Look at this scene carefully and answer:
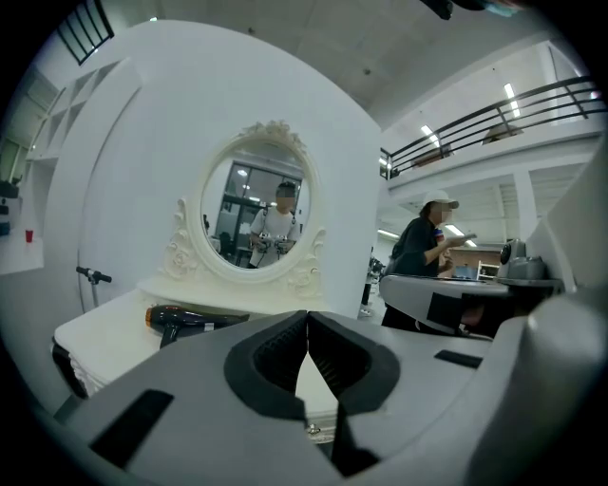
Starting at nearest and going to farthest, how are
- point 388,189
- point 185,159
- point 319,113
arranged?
point 185,159 → point 319,113 → point 388,189

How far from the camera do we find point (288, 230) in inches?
23.92

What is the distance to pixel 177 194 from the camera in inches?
17.06

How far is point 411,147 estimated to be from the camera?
2.511 m

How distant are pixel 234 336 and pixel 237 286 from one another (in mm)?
515

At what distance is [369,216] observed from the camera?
29.55 inches

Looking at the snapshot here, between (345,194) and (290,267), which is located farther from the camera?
(345,194)

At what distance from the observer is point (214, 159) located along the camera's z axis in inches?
18.76

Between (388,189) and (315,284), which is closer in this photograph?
(315,284)

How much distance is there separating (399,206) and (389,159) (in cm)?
113.5

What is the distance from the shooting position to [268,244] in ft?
1.944

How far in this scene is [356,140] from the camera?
70.9cm

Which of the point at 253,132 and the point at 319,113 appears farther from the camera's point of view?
the point at 319,113

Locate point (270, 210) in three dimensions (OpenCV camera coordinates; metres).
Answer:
(-0.148, -0.132, 0.600)

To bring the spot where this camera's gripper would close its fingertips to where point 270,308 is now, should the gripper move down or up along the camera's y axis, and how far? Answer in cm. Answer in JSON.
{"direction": "down", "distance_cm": 18.3}

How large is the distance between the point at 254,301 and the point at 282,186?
19.20 inches

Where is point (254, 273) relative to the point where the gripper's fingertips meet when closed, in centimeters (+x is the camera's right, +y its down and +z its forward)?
(-20.3, 7.4, 41.8)

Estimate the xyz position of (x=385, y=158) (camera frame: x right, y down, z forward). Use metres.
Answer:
(1.865, -1.905, 2.814)

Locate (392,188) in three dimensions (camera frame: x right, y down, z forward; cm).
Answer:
(191.8, -114.6, 274.5)

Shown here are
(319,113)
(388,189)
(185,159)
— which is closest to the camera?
(185,159)

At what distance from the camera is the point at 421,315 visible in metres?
0.082

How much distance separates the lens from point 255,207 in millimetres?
582

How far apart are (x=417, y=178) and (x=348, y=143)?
251.9 cm

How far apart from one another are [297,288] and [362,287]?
0.386m

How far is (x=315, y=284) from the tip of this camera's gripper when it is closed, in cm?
50.5

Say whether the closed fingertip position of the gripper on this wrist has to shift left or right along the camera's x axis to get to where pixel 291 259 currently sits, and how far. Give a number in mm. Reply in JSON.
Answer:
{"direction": "left", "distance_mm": 63}

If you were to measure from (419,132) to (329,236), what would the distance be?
427.6cm
